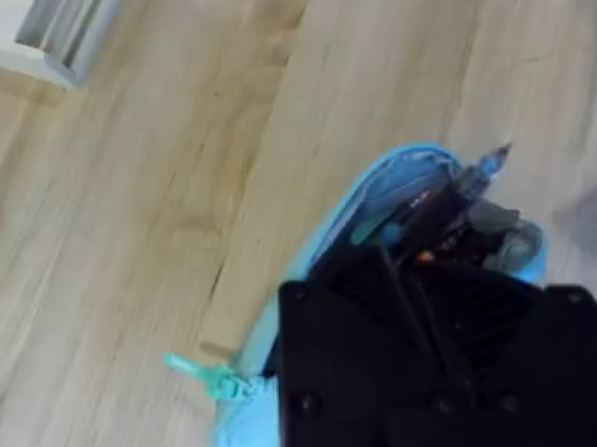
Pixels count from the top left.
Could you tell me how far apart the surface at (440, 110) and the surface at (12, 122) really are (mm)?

about 370 mm

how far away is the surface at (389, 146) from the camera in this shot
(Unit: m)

about 0.415 m

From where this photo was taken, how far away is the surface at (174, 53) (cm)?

about 46.9 cm

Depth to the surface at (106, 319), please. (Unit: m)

about 0.421 m

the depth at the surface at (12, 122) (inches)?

about 19.0 in

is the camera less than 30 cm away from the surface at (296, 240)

no

